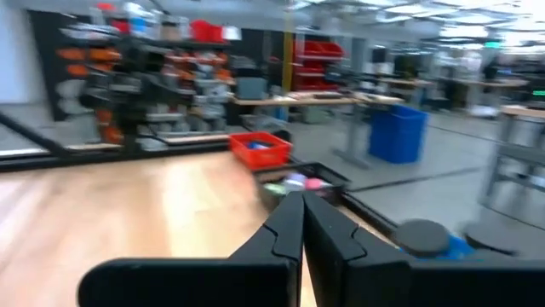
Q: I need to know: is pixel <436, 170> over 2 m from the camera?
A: Yes.
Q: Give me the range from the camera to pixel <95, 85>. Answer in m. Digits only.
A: 0.73
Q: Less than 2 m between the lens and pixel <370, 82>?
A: No.
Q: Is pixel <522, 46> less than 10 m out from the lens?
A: Yes.
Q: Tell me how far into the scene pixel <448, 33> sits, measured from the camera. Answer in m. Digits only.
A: 4.31
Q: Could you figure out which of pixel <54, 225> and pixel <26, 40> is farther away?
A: pixel <26, 40>
